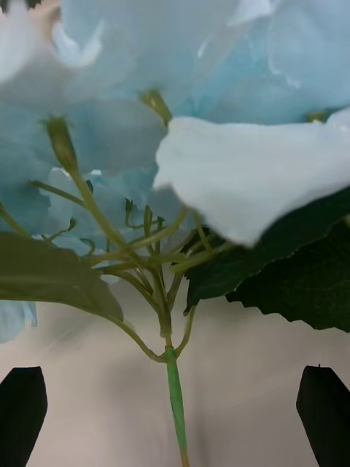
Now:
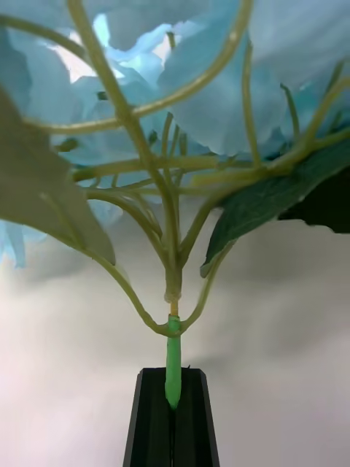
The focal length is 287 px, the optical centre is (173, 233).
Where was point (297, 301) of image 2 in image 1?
[251, 343]
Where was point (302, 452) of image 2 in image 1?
out of view
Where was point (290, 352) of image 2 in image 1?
[247, 387]
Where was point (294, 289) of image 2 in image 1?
[247, 333]
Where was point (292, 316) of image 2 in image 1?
[247, 356]
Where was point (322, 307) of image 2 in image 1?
[272, 347]
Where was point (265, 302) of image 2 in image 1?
[224, 345]
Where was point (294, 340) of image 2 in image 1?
[250, 376]
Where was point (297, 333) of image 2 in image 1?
[252, 370]
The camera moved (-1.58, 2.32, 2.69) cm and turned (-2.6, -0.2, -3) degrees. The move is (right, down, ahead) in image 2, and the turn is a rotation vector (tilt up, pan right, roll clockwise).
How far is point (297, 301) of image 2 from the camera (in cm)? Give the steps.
Same point in image 1: (251, 343)
Lens distortion: small
With the camera's turn undone = (251, 343) rotated by (2.6, 0.2, 3) degrees = (245, 332)
Shift in x = 245 - 297 = -52 px
Pixels from centre = 245 - 173 = 72 px
Depth = (focal length * move right - pixels from centre * move ahead) / shift = (287 * (-1.58) - 72 * 2.69) / (-52) = (-453.46 - 193.68) / (-52) = -647.14 / (-52) = 12.4 cm
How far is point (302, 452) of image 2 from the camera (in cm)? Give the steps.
Same point in image 1: out of view, so can't triangulate
Depth ≈ 12.1 cm
